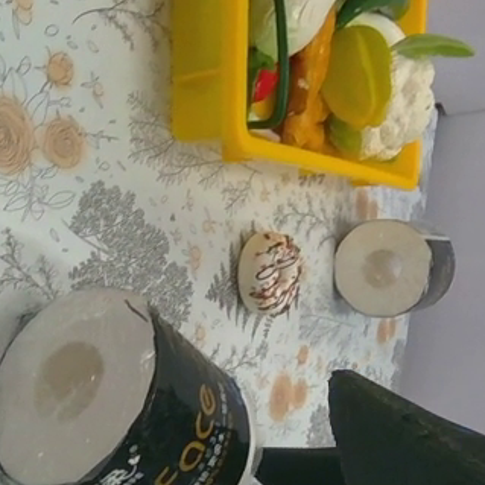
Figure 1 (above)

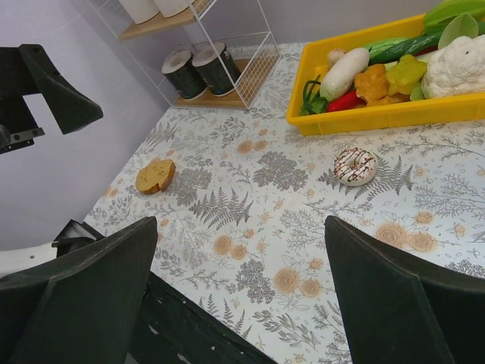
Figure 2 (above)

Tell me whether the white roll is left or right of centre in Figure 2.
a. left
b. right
a
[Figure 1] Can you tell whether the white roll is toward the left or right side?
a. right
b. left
a
